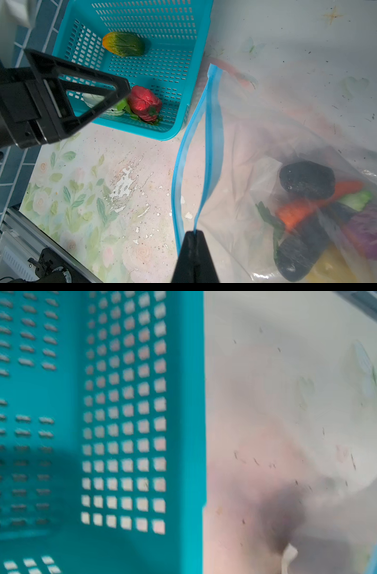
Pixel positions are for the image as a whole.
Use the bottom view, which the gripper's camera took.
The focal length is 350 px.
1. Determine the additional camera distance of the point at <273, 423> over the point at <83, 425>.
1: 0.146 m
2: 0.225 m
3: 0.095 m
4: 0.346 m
1
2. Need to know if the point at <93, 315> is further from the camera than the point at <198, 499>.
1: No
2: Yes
2
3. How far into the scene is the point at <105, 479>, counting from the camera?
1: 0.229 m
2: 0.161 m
1
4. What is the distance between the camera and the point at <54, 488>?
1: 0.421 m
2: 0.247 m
2
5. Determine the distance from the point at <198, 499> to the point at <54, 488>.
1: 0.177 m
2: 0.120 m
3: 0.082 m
2
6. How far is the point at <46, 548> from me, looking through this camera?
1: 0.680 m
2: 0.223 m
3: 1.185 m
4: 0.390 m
2
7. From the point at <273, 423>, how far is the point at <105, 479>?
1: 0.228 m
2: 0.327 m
1
